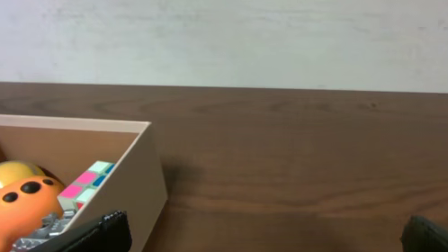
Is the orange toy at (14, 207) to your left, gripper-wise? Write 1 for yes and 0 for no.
1

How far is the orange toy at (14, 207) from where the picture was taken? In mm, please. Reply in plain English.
Roughly 242 millimeters from the viewpoint.

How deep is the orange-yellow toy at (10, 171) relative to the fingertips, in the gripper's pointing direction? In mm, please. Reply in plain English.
The orange-yellow toy at (10, 171) is 175 millimeters ahead.

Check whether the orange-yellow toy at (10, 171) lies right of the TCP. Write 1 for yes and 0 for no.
0

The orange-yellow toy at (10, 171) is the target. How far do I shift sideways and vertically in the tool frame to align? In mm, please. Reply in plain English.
The gripper should go 257 millimeters to the left and 88 millimeters down.

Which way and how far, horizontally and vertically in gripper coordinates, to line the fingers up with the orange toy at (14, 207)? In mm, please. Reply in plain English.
To line the gripper up with the orange toy at (14, 207) in its own frame, it should move 208 millimeters to the left and 88 millimeters down.

